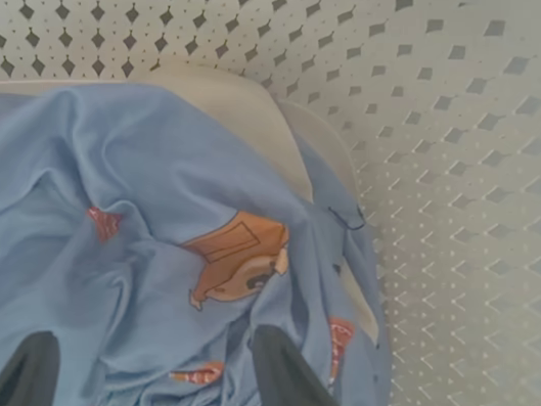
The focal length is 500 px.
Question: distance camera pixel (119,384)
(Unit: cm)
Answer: That's 12.4 cm.

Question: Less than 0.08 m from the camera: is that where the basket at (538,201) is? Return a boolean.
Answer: False

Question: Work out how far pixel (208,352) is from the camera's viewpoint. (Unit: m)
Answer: Looks like 0.132 m.

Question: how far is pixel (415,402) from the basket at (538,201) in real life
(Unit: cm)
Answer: They're about 8.6 cm apart.

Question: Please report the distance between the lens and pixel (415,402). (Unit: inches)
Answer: Pixel (415,402) sits about 7.8 in away.

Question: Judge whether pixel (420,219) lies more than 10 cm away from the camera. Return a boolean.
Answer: True

